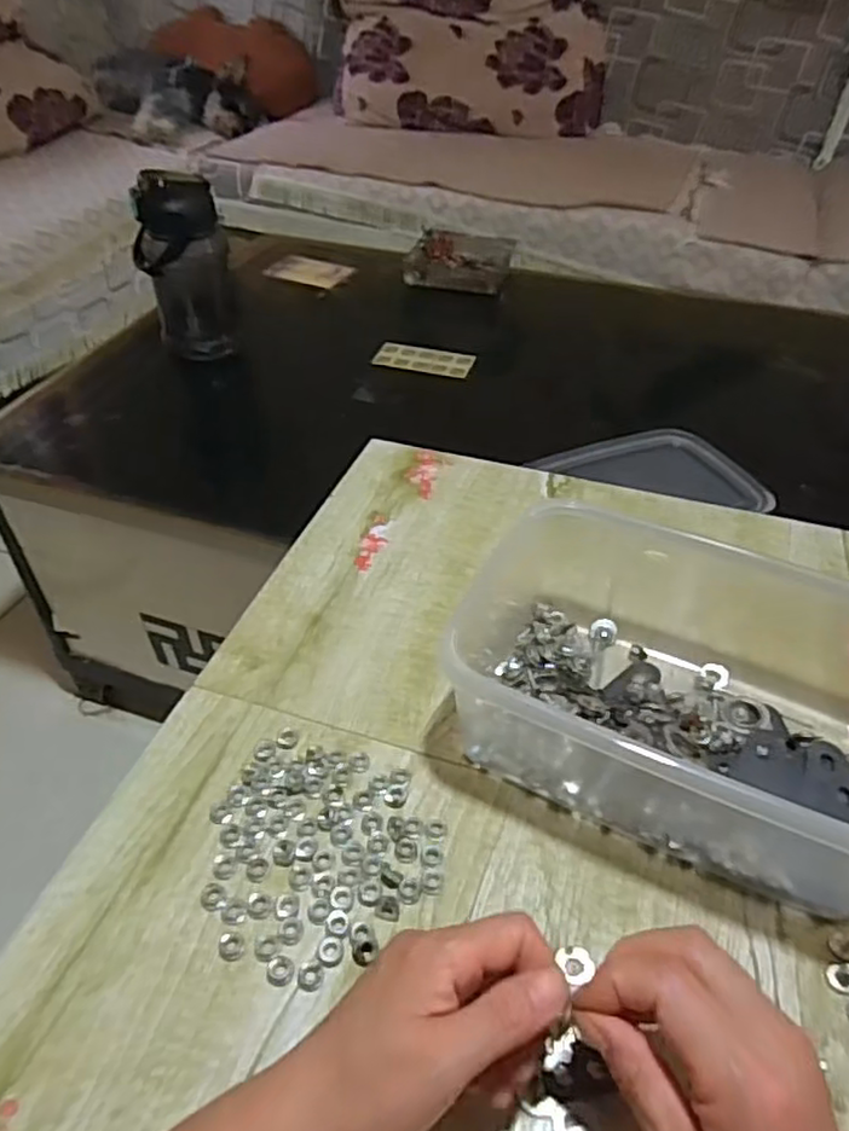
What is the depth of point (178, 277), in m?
0.928
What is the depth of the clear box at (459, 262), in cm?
120.6
